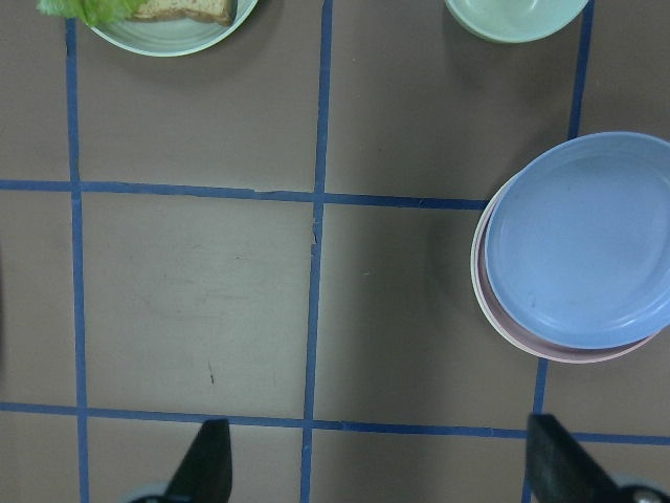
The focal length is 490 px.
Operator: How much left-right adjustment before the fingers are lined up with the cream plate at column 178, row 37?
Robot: Left 16.3 cm.
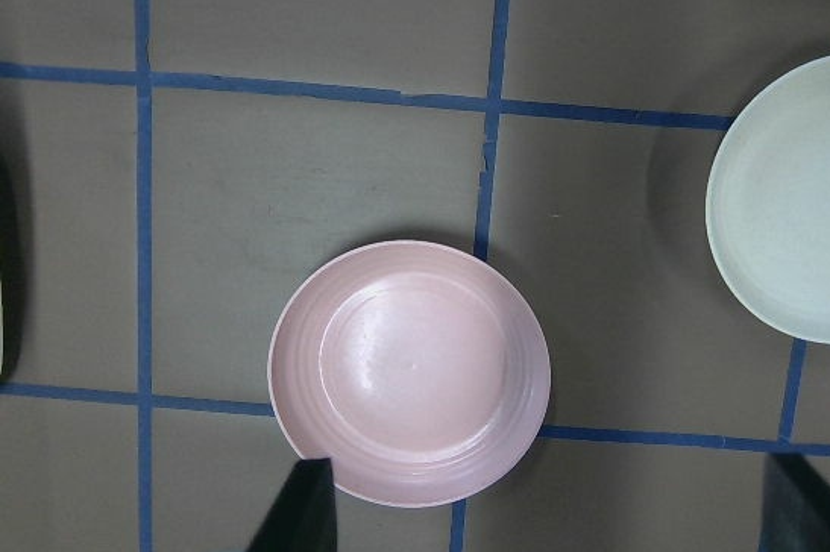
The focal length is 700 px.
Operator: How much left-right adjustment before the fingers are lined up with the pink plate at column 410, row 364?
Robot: Left 7.4 cm.
